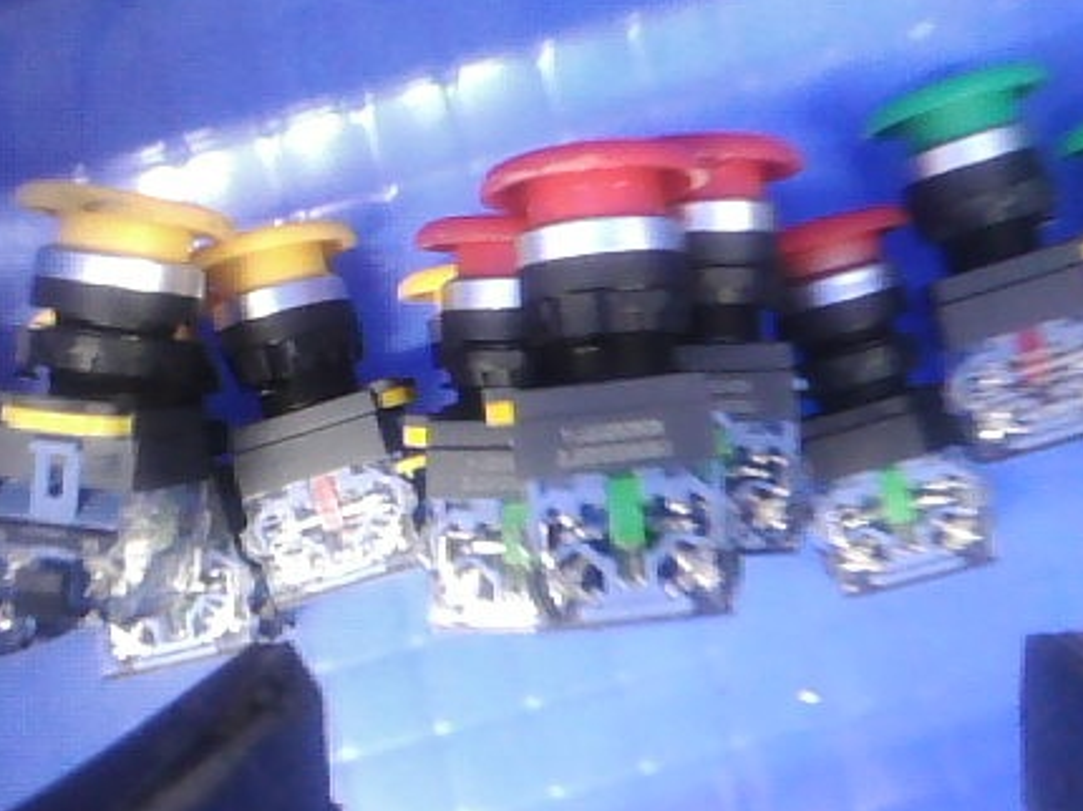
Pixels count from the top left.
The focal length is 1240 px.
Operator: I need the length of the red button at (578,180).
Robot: around 0.034 m
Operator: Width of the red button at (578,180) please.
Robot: around 0.012 m
